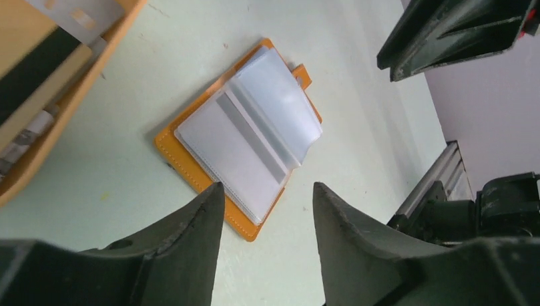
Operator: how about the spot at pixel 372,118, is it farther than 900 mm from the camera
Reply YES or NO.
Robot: NO
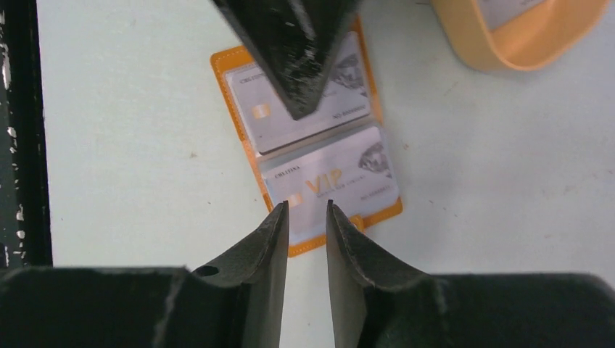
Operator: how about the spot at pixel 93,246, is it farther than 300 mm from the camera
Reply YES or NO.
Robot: NO
